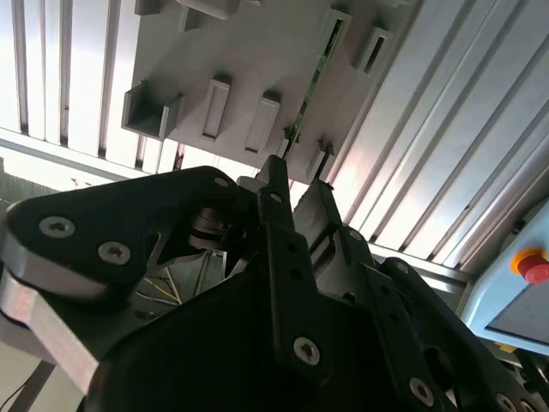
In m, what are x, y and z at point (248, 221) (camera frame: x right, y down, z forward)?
(-0.008, 0.006, 0.114)

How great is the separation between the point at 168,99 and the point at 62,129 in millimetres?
125

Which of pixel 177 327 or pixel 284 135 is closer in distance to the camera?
pixel 177 327

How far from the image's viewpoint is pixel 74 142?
35.1cm

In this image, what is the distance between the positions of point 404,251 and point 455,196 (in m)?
0.09

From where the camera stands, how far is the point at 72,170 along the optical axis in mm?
367

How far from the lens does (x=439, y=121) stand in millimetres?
326

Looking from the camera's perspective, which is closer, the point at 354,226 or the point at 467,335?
the point at 467,335

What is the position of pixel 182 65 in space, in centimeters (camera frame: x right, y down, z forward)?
(-8.1, -12.2, 30.1)

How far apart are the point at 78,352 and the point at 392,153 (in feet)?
1.09

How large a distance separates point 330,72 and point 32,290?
0.28 metres

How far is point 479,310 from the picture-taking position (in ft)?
1.31

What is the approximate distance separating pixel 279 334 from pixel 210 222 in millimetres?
52

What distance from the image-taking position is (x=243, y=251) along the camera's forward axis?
11.2cm

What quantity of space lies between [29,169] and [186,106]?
0.20 m

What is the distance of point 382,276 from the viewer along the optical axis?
0.10 m

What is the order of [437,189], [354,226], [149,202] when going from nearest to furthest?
[149,202], [437,189], [354,226]

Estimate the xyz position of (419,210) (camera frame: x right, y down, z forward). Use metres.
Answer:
(0.163, 0.008, 0.380)

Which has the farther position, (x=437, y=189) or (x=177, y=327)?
(x=437, y=189)

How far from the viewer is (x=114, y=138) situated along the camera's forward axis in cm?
34.8

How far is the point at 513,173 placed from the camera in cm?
35.1

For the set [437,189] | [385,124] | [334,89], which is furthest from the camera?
[437,189]

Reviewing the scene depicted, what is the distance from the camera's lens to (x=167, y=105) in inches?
11.23
